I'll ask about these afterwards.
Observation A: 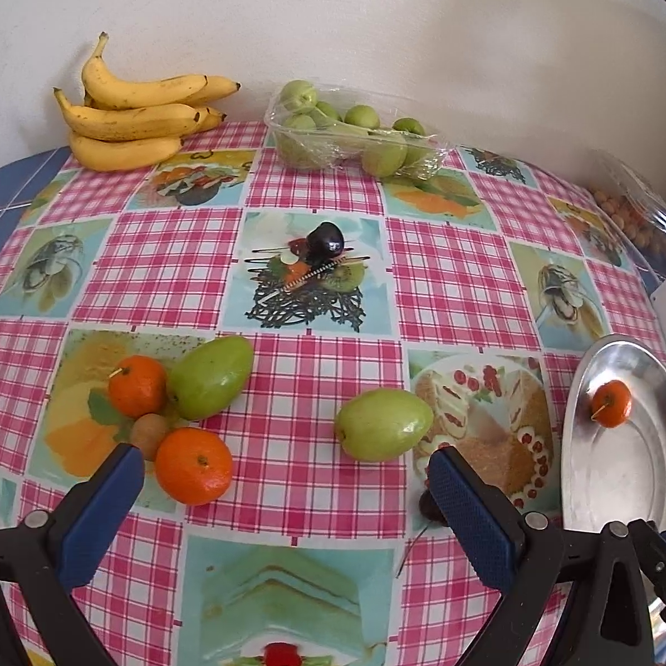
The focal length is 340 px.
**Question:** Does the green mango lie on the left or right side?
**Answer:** left

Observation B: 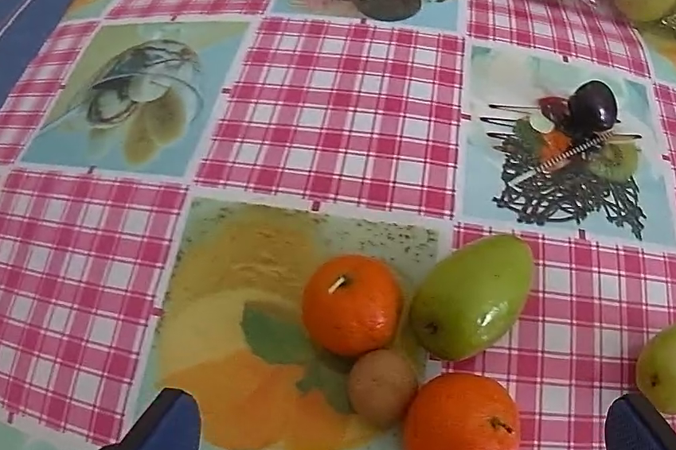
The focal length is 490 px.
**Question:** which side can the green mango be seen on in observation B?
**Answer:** right

